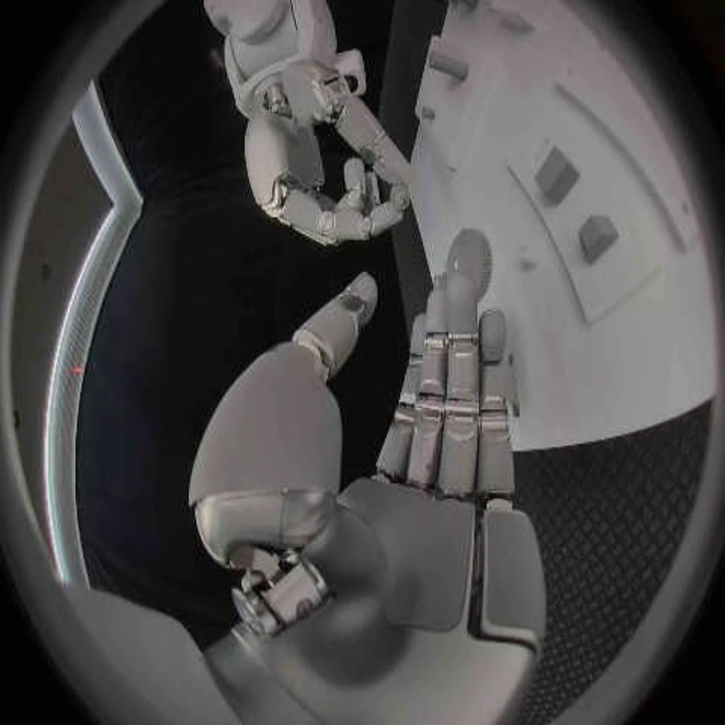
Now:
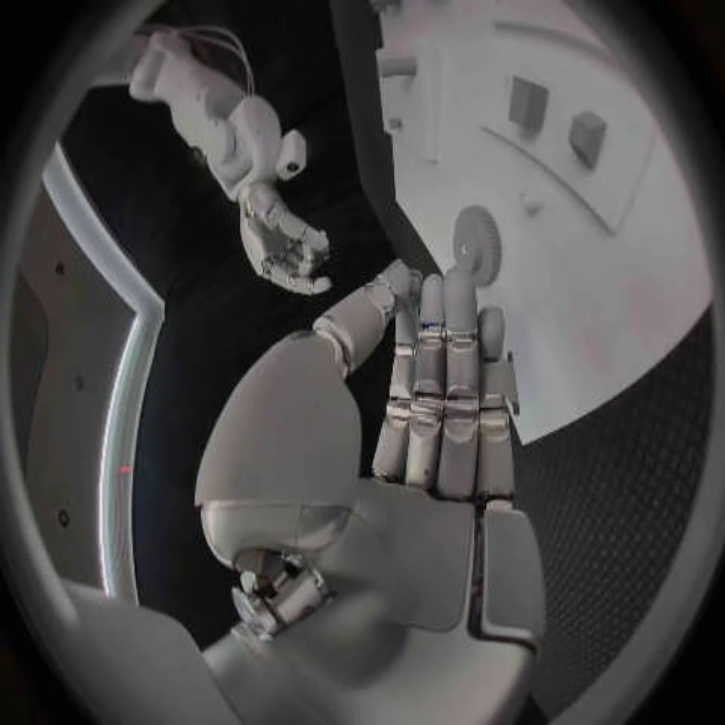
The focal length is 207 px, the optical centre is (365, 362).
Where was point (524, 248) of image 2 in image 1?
[509, 292]
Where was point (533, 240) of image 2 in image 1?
[519, 290]
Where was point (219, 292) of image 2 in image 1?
[204, 203]
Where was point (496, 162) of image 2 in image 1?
[509, 206]
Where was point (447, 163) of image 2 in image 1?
[465, 180]
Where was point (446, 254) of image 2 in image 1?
[440, 260]
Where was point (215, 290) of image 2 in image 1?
[200, 200]
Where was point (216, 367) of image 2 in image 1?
[185, 281]
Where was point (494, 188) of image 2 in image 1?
[500, 227]
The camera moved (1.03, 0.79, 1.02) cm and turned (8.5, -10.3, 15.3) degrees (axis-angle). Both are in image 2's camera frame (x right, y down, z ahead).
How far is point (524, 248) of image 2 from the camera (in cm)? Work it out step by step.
Same point in image 1: (509, 292)
Lens distortion: too large to triangulate
Depth by eye ≈ 11.3 cm
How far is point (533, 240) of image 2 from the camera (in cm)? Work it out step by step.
Same point in image 1: (519, 290)
Lens distortion: too large to triangulate
Depth by eye ≈ 10.2 cm
